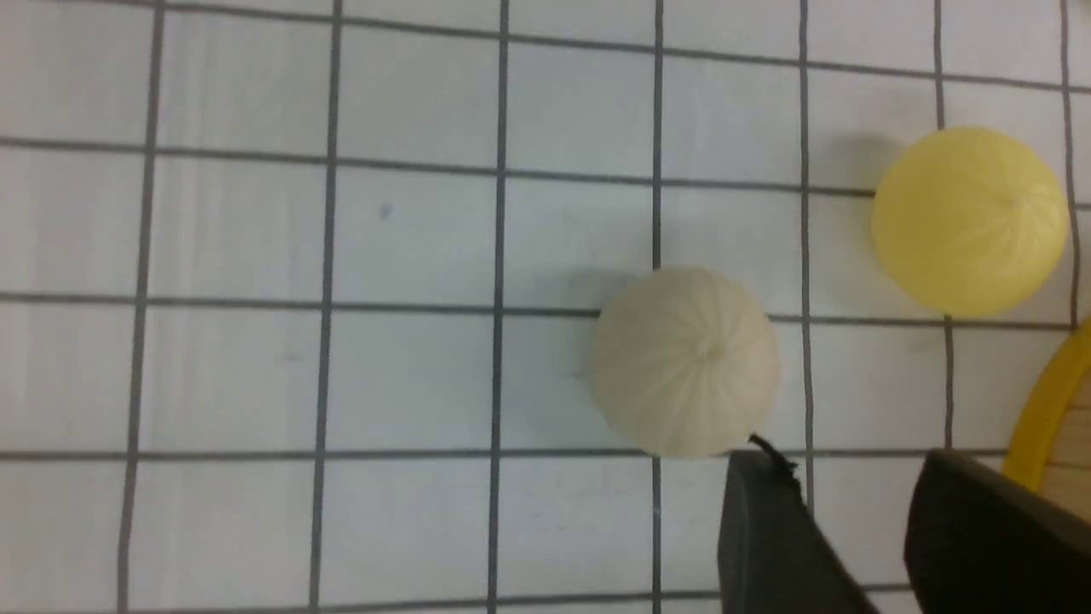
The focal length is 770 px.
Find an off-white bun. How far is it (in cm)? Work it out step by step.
Position in the image: (684, 363)
Endpoints: (683, 269), (683, 455)
Apparent size = 455 - 269 = 186 px
Actual size ≈ 5.2 cm
Distance = focal length × actual size / apparent size = 770 × 5.2 / 186 = 21.5 cm
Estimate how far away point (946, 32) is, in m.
0.26
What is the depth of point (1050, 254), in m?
0.22
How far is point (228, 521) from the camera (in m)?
0.21
